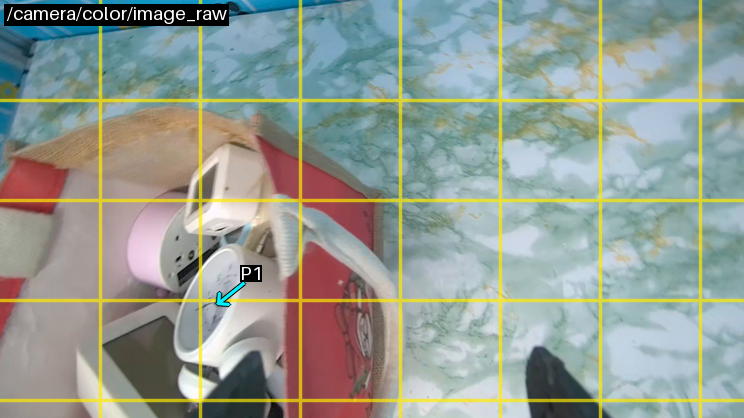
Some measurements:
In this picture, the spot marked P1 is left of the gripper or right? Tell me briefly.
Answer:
I'd say left.
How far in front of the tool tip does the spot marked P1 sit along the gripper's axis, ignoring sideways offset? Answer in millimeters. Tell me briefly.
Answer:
That'd be 115 mm.
